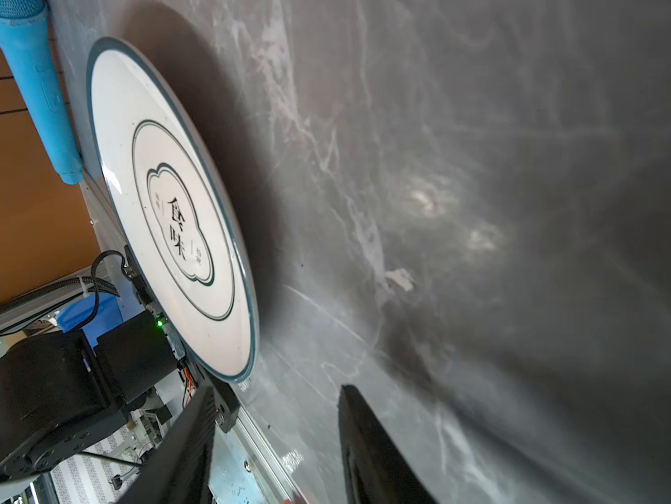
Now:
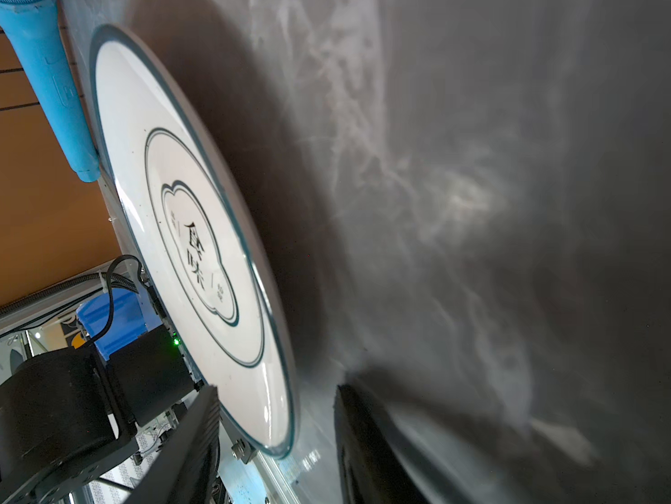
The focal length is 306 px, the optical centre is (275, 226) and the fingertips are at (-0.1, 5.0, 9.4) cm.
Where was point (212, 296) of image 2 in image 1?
[191, 263]
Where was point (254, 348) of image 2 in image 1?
[226, 301]
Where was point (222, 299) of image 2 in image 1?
[200, 262]
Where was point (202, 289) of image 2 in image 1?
[182, 259]
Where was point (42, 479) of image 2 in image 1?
[38, 442]
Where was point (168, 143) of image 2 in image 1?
[154, 132]
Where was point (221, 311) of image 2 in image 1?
[199, 274]
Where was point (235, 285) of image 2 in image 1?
[211, 246]
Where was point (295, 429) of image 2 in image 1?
[255, 352]
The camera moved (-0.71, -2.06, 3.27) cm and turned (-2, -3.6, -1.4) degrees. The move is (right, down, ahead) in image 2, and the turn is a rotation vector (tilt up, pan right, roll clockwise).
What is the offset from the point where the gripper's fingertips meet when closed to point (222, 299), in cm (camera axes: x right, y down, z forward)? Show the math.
In image 1: (200, 262)
Lens distortion: small
Corrected for the turn = (200, 262) rotated by (2, 3.6, 1.4) degrees = (220, 249)
Parallax in y = 249 - 299 = -50 px
Pixels from centre = 249 - 226 = 23 px
Depth = (focal length · move down - pixels from centre · move ahead) / parallax = (306 · (-2.06) - 23 · 3.27) / (-50) = (-630.36 - 75.21) / (-50) = -705.57 / (-50) = 14.1 cm
Right of the camera ≈ -2.5 cm
Down from the camera ≈ 3.1 cm
Offset = (right, down, depth) - fingertips = (-2.5, 3.1, 14.1) - (-0.1, 5.0, 9.4) = (-2.4, -1.9, 4.7) cm
Between the fingers? no
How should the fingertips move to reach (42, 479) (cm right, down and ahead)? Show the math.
In image 1: (38, 442)
Lens distortion: small
Corrected for the turn = (38, 442) rotated by (2, 3.6, 1.4) degrees = (68, 412)
Parallax in y = 412 - 479 = -67 px
Pixels from centre = 412 - 226 = 186 px
Depth = (focal length · move down - pixels from centre · move ahead) / parallax = (306 · (-2.06) - 186 · 3.27) / (-67) = (-630.36 - 608.22) / (-67) = -1238.58 / (-67) = 18.5 cm
Right of the camera ≈ -14.1 cm
Down from the camera ≈ 14.3 cm
Offset = (right, down, depth) - fingertips = (-14.1, 14.3, 18.5) - (-0.1, 5.0, 9.4) = (-14.0, 9.3, 9.1) cm
Between the fingers? no
